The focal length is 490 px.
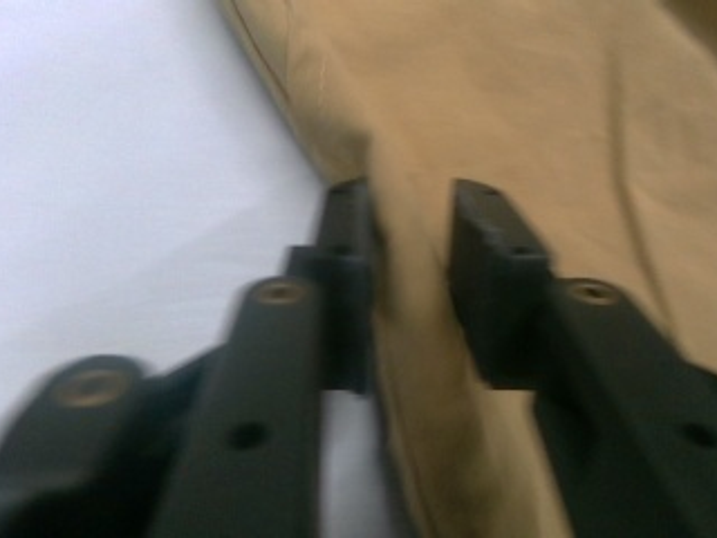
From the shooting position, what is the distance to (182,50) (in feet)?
0.46

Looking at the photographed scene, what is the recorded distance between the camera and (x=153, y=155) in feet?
0.42

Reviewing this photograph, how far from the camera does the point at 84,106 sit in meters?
0.13

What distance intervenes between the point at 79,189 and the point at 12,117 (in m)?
0.03

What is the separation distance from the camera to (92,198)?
121 millimetres

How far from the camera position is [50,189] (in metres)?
0.12

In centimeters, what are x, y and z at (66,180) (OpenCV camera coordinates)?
(-7.1, -2.2, 12.1)

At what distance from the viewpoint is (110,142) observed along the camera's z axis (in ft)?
0.41

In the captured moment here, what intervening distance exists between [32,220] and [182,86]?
0.05 metres

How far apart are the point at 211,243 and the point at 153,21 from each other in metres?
0.07

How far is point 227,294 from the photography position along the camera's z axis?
118 millimetres

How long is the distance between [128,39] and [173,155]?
0.04 metres

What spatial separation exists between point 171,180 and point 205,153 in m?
0.01

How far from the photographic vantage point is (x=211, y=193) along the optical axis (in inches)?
5.02

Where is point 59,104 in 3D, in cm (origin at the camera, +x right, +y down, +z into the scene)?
(-7.7, -4.2, 12.7)

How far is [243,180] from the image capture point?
0.13 metres

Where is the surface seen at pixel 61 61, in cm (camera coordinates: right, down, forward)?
(-7.9, -5.5, 13.1)
